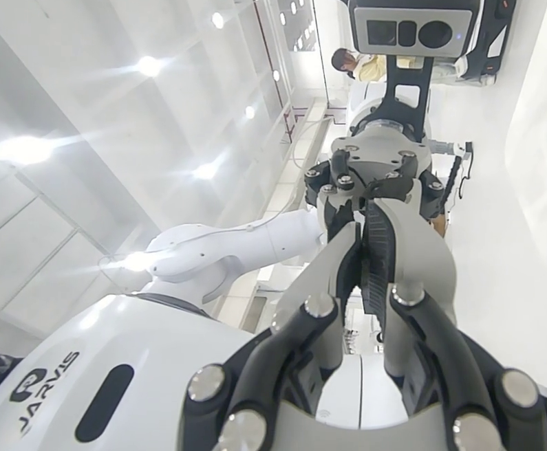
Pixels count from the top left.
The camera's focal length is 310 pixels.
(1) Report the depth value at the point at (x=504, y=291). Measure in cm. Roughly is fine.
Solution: Maybe 192 cm.
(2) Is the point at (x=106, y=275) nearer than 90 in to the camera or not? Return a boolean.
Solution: false
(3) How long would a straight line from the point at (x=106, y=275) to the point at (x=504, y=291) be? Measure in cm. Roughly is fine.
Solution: Close to 473 cm.
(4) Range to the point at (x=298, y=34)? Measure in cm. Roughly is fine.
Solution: I'd say 661 cm.
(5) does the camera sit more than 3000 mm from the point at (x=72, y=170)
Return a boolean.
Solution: true
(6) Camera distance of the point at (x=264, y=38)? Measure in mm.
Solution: About 6501 mm.
